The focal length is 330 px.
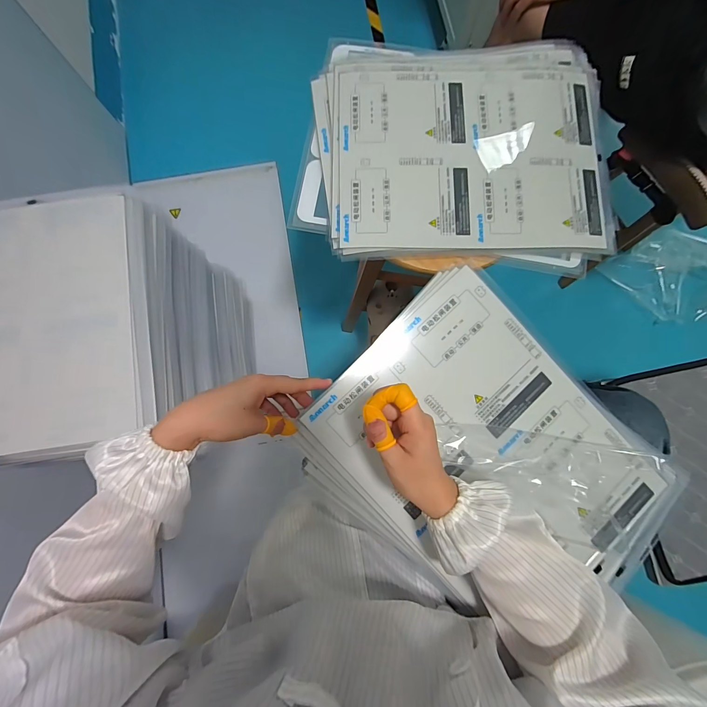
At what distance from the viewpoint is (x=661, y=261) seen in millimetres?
1063

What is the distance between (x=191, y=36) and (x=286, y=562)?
2236 millimetres

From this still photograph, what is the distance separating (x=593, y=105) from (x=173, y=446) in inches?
28.31

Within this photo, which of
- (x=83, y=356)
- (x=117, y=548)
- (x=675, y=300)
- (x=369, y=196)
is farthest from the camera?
(x=675, y=300)

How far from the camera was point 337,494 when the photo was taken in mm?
392

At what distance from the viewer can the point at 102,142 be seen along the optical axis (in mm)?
968

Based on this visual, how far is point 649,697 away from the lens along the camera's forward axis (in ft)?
0.803

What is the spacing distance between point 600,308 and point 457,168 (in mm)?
928

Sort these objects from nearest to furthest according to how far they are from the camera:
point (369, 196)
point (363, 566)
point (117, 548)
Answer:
point (117, 548) → point (363, 566) → point (369, 196)

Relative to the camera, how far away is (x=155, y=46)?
1527 millimetres

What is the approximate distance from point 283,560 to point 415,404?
0.252 m

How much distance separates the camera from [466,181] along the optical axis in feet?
1.525

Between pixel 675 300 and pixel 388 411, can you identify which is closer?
pixel 388 411

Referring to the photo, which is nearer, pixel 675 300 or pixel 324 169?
pixel 324 169

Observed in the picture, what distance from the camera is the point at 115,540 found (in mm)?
287

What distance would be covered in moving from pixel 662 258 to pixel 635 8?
2.471 ft

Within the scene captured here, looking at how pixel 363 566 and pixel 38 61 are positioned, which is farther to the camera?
pixel 38 61

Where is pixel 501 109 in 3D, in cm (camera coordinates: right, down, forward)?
(21.4, -35.2, 48.0)

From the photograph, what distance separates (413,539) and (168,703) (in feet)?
0.840

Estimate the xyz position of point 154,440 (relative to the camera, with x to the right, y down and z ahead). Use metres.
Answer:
(-0.178, 0.078, 0.298)

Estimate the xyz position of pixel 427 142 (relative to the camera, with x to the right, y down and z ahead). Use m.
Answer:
(0.104, -0.299, 0.471)

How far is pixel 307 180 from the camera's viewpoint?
1.579 feet

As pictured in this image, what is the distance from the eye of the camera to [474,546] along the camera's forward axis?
0.292m
